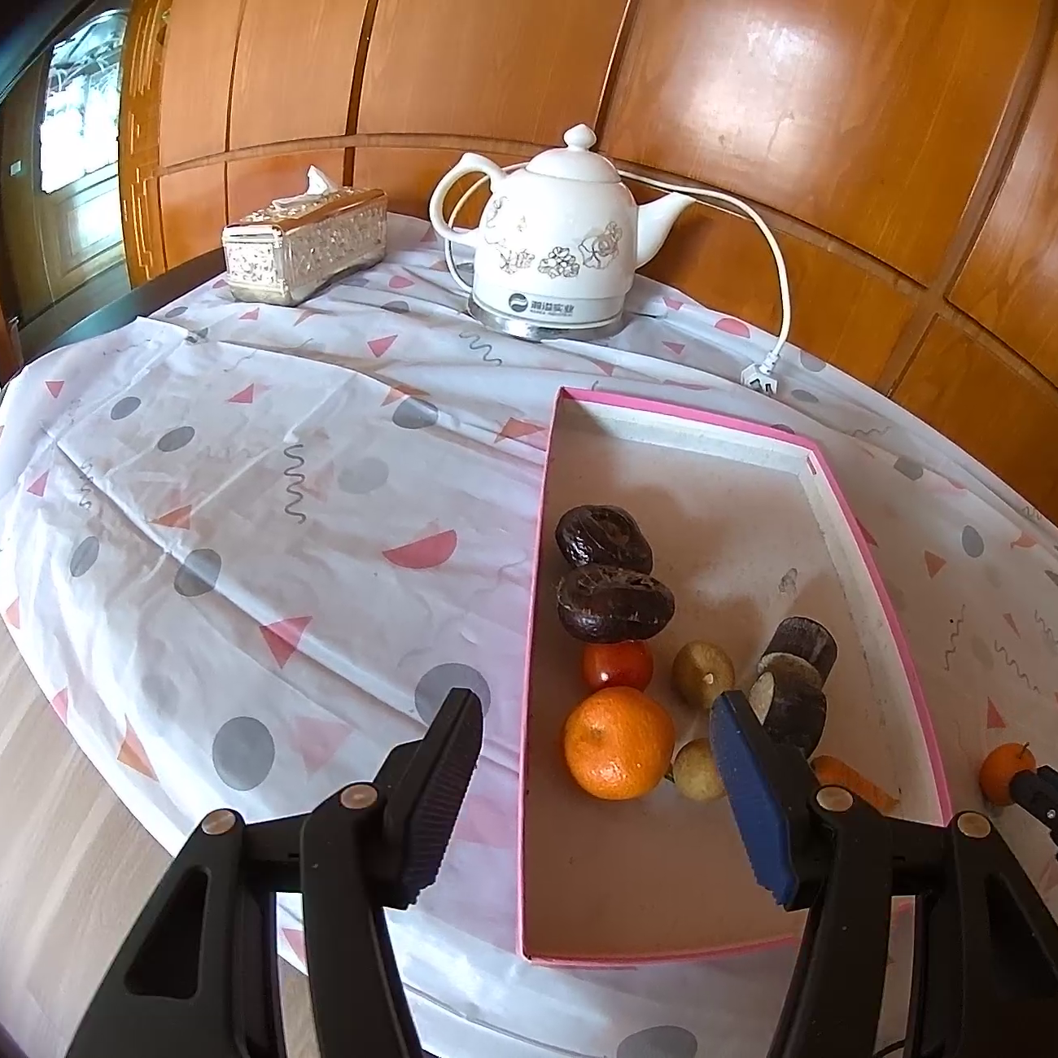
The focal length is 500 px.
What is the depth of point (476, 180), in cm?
41.7
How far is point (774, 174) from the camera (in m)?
0.351
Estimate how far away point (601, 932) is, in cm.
14.2
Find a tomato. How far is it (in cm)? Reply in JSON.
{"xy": [617, 666], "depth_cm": 18.9}
